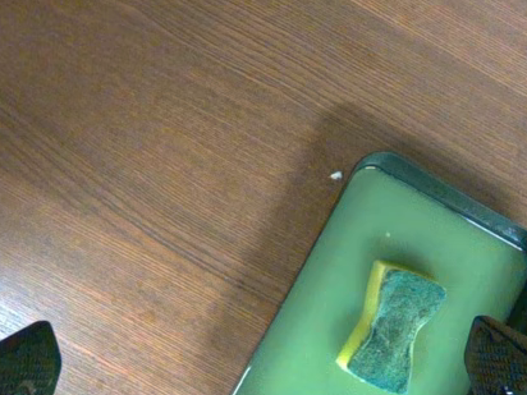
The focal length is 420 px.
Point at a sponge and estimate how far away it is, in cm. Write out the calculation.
Pixel: (406, 297)
Endpoints: (367, 383), (412, 273)
Size in pixels = √((412 − 367)² + (383 − 273)²) = 119 px
True size ≈ 9.2 cm
Distance from the camera = focal length × true size / size in pixels = 420 × 9.2 / 119 = 32.5 cm
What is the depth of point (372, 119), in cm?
36.2
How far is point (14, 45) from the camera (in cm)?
35.8
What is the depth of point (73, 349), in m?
0.342
